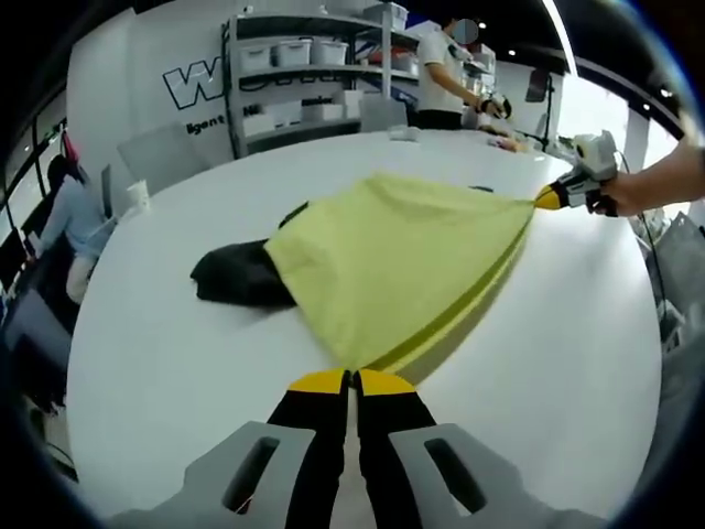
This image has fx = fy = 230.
Question: Which is nearer to the camera, would you say: the spot at pixel 488,151 or the spot at pixel 180,319?
Answer: the spot at pixel 180,319

Question: Estimate the true distance between the spot at pixel 214,356 and the spot at pixel 556,269. Spell it out.
Answer: forty-one centimetres

Question: Quick one: depth of the spot at pixel 166,212? Spell it out.
Answer: forty centimetres

Question: Need to know the nearer one: the spot at pixel 214,356 or the spot at pixel 556,269.
Answer: the spot at pixel 214,356

Question: Looking at this photo, would you say the spot at pixel 531,363 is nearer to the camera than the spot at pixel 410,231? Answer yes or no.
Answer: yes

